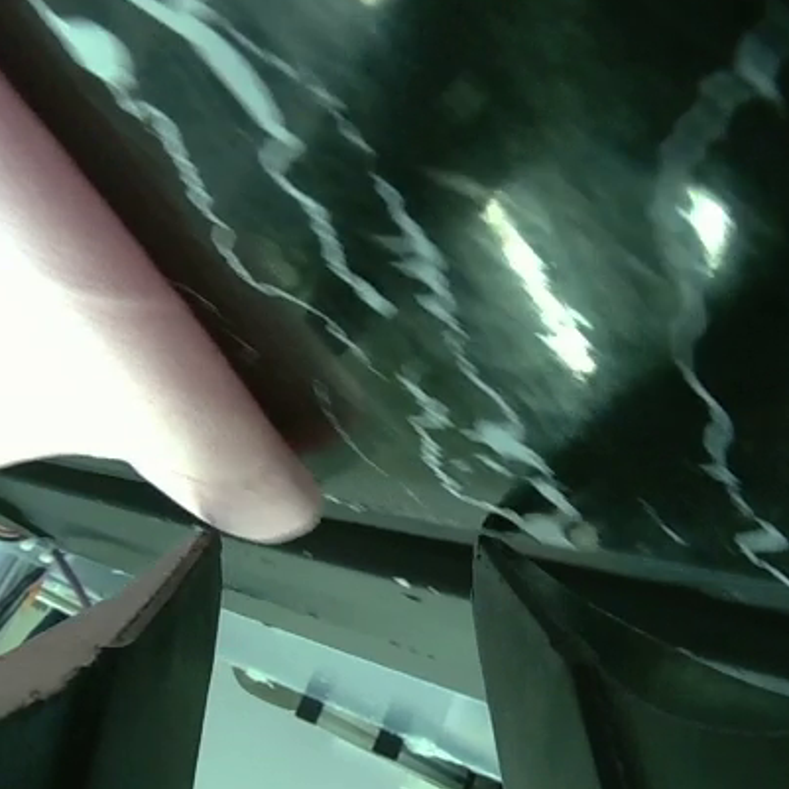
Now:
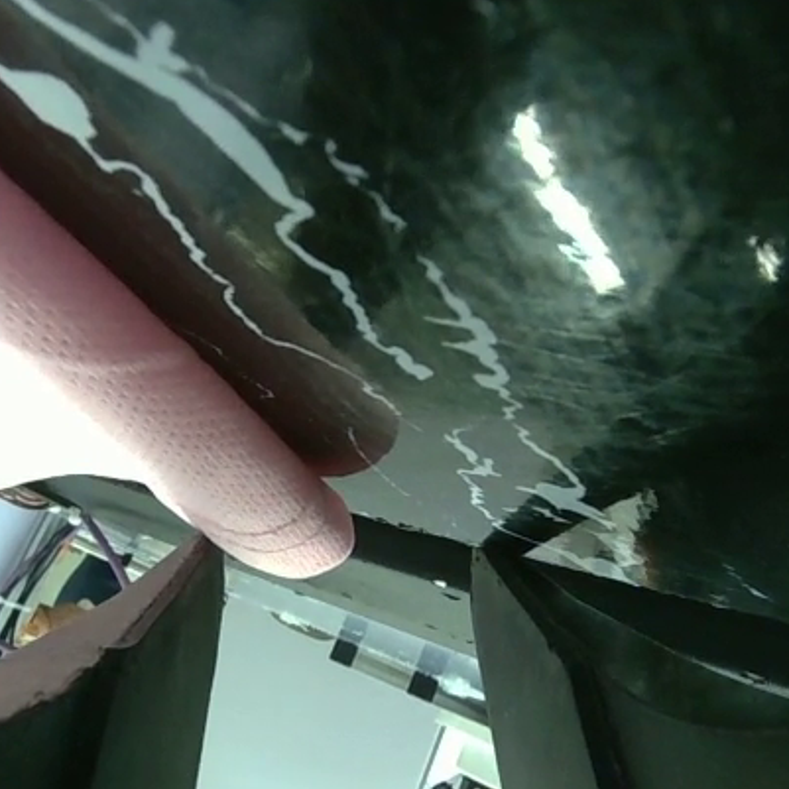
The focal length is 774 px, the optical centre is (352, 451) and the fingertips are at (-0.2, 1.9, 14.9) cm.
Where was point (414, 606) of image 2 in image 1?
[378, 620]
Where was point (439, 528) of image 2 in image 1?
[401, 504]
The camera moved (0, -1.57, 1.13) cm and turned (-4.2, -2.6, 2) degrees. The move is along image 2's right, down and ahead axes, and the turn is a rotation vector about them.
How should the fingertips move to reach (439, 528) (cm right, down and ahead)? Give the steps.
Match in image 1: (401, 504)
Lens distortion: small
Corrected for the turn = (401, 504) rotated by (4.2, 2.6, -2) degrees = (437, 445)
Parallax in y = 445 − 528 = -83 px
Pixels from centre = 445 − 451 = -6 px
Depth = (focal length × move down − pixels from centre × move ahead) ÷ parallax = (774 × (-1.57) − (-6) × 1.13) ÷ (-83) = (-1215.18 − (-6.78)) ÷ (-83) = -1208.4 ÷ (-83) = 14.6 cm
Right of the camera = (x − centre x) × depth ÷ focal length = (439 − 352) × 14.6 ÷ 774 = 1.6 cm
Down from the camera = (y − centre y) × depth ÷ focal length = (528 − 451) × 14.6 ÷ 774 = 1.5 cm
Offset = (right, down, depth) − fingertips = (1.6, 1.5, 14.6) − (-0.2, 1.9, 14.9) = (1.8, -0.4, -0.3) cm
Would closing now pinch that exact spot? yes
